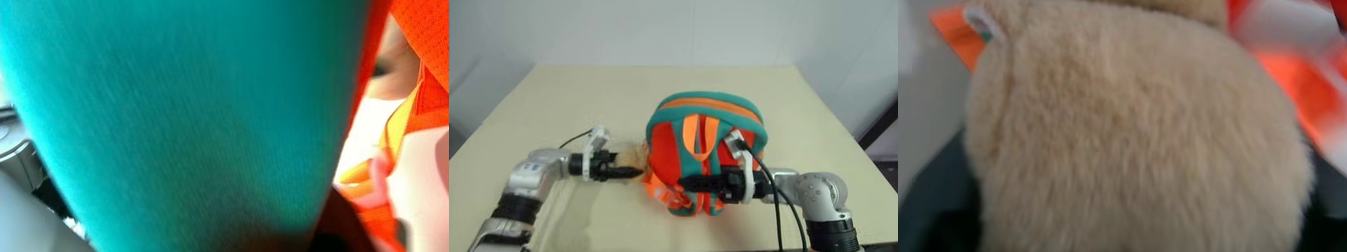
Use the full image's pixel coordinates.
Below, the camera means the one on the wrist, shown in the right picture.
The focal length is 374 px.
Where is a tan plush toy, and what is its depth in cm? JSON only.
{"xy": [1131, 133], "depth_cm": 5.6}
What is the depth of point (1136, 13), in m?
0.070
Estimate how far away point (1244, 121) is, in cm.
6.0
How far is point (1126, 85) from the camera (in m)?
0.059
